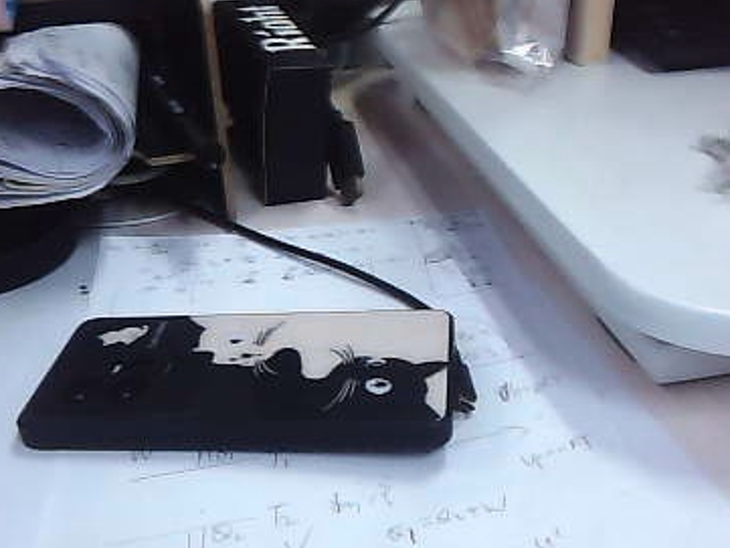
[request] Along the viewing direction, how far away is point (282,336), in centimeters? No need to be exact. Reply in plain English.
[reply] The camera sees point (282,336) at a depth of 38 centimeters.
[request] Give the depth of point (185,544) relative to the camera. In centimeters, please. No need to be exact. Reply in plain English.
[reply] Seen from the camera, point (185,544) lies at a depth of 30 centimeters.
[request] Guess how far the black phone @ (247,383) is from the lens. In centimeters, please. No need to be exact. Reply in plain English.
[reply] In camera coordinates, the black phone @ (247,383) has a depth of 36 centimeters.
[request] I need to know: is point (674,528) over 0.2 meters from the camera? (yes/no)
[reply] yes
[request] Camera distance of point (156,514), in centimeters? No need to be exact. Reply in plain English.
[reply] Relative to the camera, point (156,514) sits at a depth of 32 centimeters.
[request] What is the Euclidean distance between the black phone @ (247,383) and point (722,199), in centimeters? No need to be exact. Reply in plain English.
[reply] The distance separating the black phone @ (247,383) and point (722,199) is roughly 21 centimeters.
